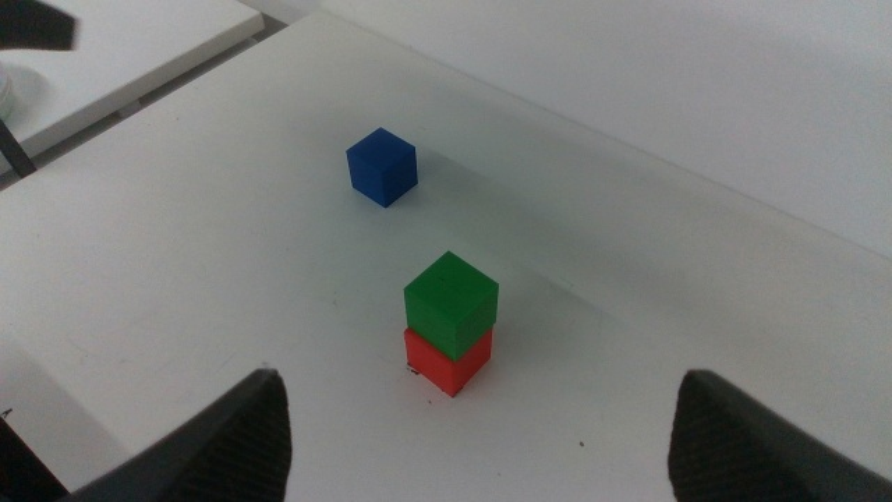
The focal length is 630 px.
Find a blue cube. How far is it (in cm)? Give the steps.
Position in the image: (382, 162)
Edges: (354, 187), (411, 145)
Size in the image = √((411 - 354)² + (187 - 145)²) = 71 px
True size ≈ 7.6 cm
Distance from the camera = focal length × true size / size in the image = 630 × 7.6 / 71 = 67.4 cm
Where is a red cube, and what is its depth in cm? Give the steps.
Position in the image: (448, 371)
Edges: (409, 362), (484, 362)
Size in the image = 484 - 409 = 75 px
True size ≈ 6.2 cm
Distance from the camera = focal length × true size / size in the image = 630 × 6.2 / 75 = 52.1 cm
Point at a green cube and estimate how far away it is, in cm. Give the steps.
Position in the image: (450, 294)
Edges: (420, 335), (481, 274)
Size in the image = √((481 - 420)² + (335 - 274)²) = 86 px
True size ≈ 6.7 cm
Distance from the camera = focal length × true size / size in the image = 630 × 6.7 / 86 = 49.1 cm
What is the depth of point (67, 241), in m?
0.619
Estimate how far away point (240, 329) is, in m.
0.553
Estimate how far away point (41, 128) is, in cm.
72.4
